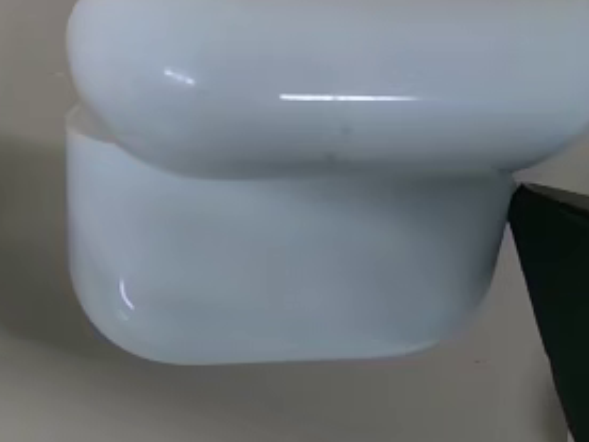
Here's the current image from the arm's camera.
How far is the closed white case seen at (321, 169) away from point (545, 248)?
Roughly 31 mm
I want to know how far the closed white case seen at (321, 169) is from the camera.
Roughly 78 mm
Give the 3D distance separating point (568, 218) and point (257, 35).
Roughly 40 mm
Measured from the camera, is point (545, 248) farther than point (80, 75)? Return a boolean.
True
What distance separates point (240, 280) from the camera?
Roughly 89 mm
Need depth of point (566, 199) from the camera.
Roughly 94 mm
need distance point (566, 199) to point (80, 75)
Roughly 53 mm
